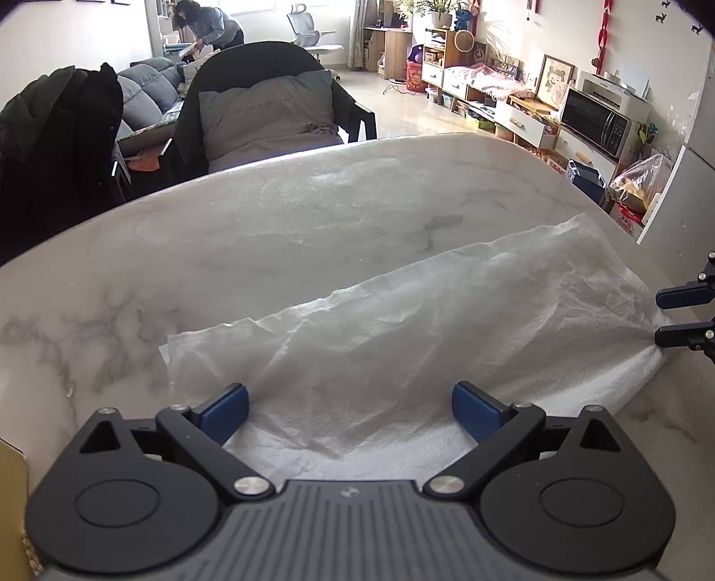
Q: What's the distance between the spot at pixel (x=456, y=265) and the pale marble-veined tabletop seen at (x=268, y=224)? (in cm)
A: 14.5
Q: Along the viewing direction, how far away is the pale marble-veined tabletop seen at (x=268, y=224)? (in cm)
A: 24.7
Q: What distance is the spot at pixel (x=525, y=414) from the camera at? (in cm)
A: 9.1
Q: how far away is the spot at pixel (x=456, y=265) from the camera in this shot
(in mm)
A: 189
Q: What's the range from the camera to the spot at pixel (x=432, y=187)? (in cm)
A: 27.9
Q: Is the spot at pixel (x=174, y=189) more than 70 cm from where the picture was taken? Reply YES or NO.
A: NO
